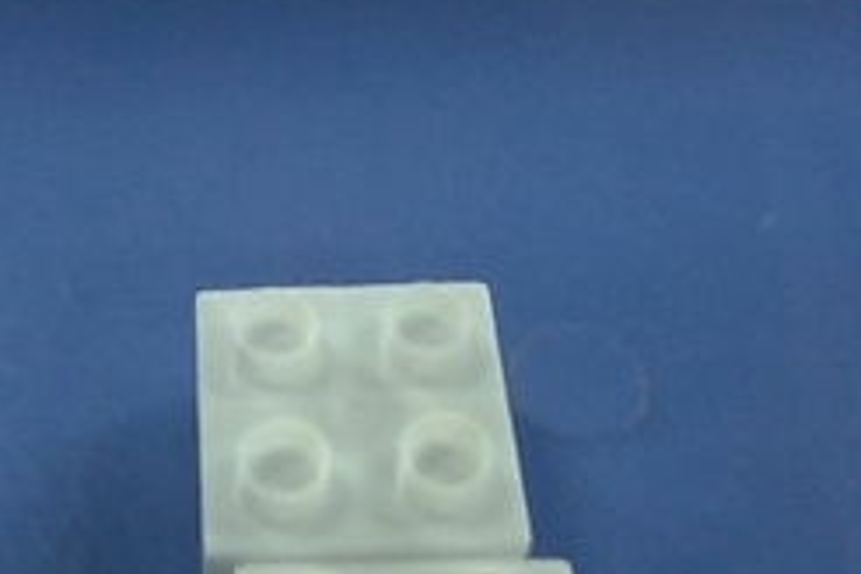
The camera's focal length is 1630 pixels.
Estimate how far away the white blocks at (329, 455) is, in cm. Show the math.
Actual span ~ 3.1 cm
Edges: (201, 461), (516, 448)
Span in pixels = sqrt((516 - 201)**2 + (461 - 448)**2) = 315 px
Distance = focal length * actual span / span in pixels = 1630 * 3.1 / 315 = 16.0 cm
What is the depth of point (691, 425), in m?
0.188
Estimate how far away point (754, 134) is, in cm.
21.9
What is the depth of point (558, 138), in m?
0.217
